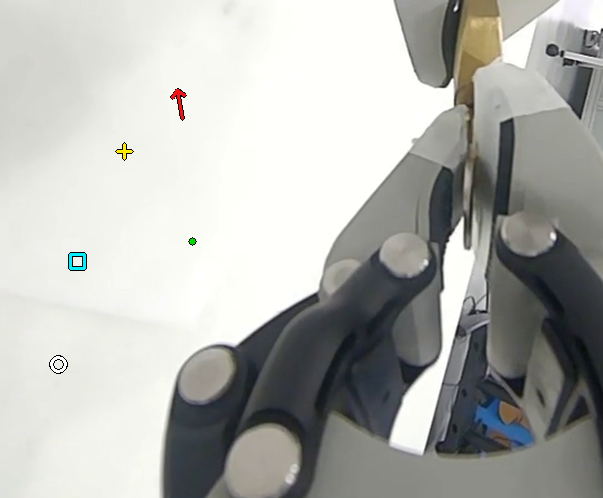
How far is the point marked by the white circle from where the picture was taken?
About 10.6 inches.
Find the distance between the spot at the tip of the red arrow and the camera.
About 9.8 inches.
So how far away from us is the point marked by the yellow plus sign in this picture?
About 9.7 inches.
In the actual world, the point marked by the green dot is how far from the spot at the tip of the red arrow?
About 3.2 inches.
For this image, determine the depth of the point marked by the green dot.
About 11.6 inches.
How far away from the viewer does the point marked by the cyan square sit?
About 10.0 inches.
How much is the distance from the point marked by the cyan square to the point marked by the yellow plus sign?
About 1.9 inches.
